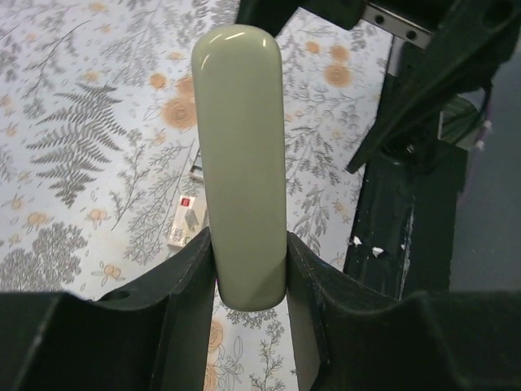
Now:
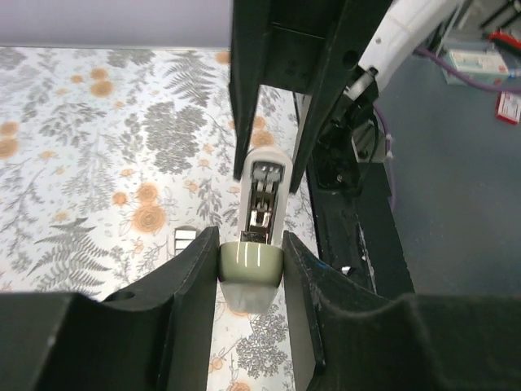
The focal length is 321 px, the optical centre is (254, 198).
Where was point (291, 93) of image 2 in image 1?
[389, 34]
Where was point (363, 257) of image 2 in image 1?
[402, 246]
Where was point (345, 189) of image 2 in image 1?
[412, 164]
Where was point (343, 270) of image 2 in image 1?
[373, 251]
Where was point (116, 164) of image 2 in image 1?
[166, 43]
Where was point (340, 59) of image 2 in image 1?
moved
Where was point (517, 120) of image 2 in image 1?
out of view
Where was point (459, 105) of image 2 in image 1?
out of view
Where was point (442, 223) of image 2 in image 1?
[511, 245]
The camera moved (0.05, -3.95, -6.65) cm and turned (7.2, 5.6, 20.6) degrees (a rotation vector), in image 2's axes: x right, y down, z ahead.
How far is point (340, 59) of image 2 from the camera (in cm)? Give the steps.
Same point in image 1: it moved, so can't triangulate
Depth ~ 16.3 cm
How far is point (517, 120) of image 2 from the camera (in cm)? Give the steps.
Same point in image 1: out of view, so can't triangulate
Depth ~ 58.5 cm
